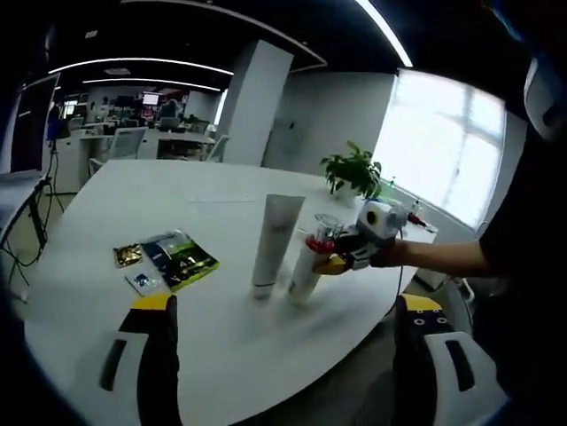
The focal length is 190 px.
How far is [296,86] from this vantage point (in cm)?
335.8

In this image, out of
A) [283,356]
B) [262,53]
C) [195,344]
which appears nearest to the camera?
[195,344]

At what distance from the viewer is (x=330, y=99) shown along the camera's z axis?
2.776 meters

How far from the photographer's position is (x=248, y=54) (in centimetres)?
225.6

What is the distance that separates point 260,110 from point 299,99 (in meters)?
1.090

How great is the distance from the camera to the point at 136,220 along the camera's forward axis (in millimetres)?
366

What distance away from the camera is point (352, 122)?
2.536 m

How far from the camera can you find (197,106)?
5005 mm

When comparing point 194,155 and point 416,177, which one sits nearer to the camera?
point 416,177

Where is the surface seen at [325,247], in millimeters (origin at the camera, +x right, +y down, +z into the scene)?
(58, 51, 273)

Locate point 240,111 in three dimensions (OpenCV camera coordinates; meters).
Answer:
(-0.730, -1.587, 2.575)

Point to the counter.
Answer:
(107, 221)

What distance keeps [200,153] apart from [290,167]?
171.1 cm

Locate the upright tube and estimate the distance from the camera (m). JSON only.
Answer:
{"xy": [274, 242], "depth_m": 0.261}

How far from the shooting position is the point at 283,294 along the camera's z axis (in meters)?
0.327

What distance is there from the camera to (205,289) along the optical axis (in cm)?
28.0

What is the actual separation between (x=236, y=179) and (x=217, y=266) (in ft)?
2.071

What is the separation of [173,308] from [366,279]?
458mm

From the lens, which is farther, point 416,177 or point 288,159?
point 288,159
